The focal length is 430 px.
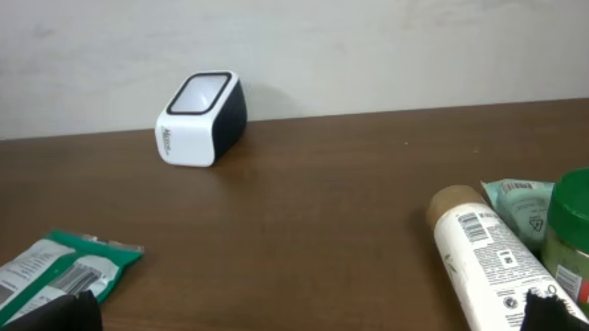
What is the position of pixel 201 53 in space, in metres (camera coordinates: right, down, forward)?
(-0.136, -0.164, 0.632)

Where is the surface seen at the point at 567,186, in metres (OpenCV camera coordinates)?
(0.168, 0.013, 0.262)

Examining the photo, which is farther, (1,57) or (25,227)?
(1,57)

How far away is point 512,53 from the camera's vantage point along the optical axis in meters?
0.56

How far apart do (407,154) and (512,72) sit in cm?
20.3

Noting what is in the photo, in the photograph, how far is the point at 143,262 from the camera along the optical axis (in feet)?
1.33

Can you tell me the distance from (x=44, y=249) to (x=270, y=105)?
14.04 inches

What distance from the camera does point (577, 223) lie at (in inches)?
9.42

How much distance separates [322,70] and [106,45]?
1.090 feet

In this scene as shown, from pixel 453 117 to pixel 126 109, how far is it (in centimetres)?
50.5

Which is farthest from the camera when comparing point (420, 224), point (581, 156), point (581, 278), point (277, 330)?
point (581, 156)

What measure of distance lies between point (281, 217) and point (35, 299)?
22.7 centimetres

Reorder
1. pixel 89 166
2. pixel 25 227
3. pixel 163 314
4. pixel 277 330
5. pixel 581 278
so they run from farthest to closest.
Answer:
pixel 89 166 → pixel 25 227 → pixel 163 314 → pixel 277 330 → pixel 581 278

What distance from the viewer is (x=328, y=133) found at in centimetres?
58.6

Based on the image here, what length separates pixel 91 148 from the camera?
2.215 feet

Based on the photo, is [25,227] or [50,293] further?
[25,227]

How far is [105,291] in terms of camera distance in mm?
366

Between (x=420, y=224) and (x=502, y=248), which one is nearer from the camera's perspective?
(x=502, y=248)

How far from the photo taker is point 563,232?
0.827 ft

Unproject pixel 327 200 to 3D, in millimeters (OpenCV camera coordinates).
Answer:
(35, 36, 447)

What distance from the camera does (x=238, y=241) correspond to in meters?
0.41

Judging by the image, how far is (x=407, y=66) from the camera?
58.7 centimetres

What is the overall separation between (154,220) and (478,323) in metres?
0.34
